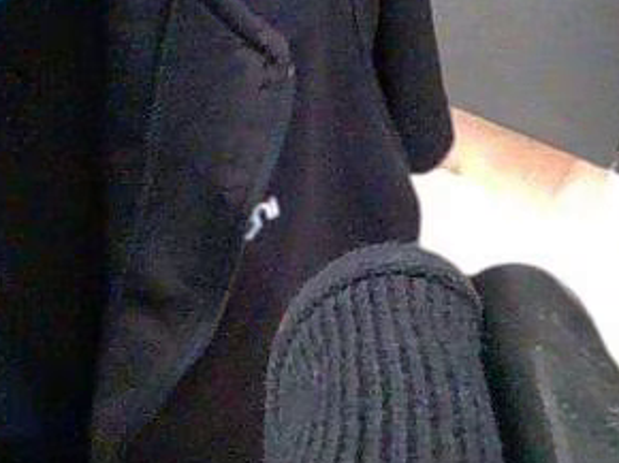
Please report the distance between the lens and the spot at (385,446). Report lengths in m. 0.063 metres
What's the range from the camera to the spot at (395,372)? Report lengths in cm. 6.8 centimetres
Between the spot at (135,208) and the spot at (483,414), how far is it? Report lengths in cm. 16.5 centimetres
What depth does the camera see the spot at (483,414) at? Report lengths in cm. 6.7 centimetres
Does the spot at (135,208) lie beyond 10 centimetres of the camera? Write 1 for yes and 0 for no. 1
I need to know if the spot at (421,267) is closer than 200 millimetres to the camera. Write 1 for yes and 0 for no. 1
